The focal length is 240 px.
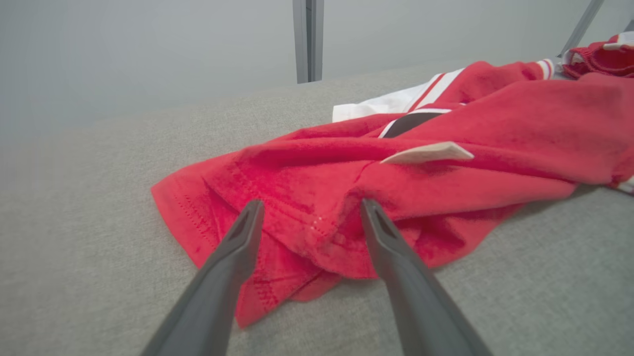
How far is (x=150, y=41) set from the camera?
0.445 meters

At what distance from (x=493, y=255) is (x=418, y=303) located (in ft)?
0.319

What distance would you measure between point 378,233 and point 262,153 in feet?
0.226

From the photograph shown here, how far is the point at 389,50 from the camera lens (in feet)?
2.103

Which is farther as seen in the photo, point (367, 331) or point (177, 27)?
point (177, 27)

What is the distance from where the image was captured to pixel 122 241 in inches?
5.43

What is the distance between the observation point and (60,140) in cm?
23.3

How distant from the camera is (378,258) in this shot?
3.15 inches

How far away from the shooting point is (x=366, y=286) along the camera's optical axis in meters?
0.117

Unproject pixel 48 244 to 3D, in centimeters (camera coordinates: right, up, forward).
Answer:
(-16.1, -4.3, 13.8)

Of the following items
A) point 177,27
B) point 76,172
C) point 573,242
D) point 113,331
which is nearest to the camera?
point 113,331

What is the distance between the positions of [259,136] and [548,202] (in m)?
0.214

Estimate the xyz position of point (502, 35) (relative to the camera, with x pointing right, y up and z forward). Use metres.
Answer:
(0.572, 0.421, 0.729)

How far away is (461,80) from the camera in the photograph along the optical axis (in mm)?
165

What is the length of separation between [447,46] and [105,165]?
2.692ft

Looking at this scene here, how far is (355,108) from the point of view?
0.620ft

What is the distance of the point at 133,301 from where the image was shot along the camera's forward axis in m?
0.114

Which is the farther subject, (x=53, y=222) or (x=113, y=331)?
(x=53, y=222)

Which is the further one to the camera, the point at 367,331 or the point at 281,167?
the point at 281,167

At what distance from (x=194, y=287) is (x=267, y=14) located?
1.821ft

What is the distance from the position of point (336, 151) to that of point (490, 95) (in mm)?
99

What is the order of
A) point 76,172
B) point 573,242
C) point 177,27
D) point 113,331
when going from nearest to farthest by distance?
point 113,331 → point 573,242 → point 76,172 → point 177,27

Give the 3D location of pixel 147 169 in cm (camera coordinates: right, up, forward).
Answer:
(-13.0, 0.2, 18.7)
